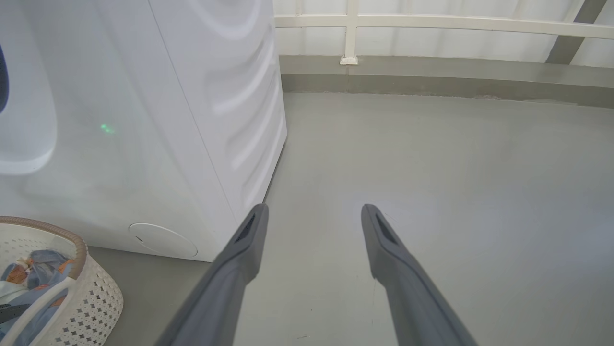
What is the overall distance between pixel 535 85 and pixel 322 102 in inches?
29.82

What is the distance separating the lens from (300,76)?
0.937 meters

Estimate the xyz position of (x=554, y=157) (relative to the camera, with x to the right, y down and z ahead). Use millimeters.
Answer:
(652, -37, 592)

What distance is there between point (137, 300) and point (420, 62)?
3.789 feet

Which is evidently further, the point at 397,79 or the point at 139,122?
the point at 397,79

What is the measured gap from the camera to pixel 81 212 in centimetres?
34.3

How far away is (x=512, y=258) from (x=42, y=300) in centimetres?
66.5

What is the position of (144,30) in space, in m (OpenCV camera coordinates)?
(-0.126, -0.111, 0.183)

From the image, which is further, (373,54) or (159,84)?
(373,54)

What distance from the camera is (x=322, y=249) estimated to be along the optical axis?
0.440 meters

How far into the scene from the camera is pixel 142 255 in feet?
1.442

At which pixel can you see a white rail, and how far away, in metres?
(431,21), 0.800 metres

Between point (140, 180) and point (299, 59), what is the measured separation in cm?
90.7

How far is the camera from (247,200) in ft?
1.391

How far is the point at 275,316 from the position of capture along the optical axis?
0.359 metres

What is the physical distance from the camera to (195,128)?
0.260 meters

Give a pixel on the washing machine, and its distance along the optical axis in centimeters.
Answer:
(144, 120), 20.2 centimeters

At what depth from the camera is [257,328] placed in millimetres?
349
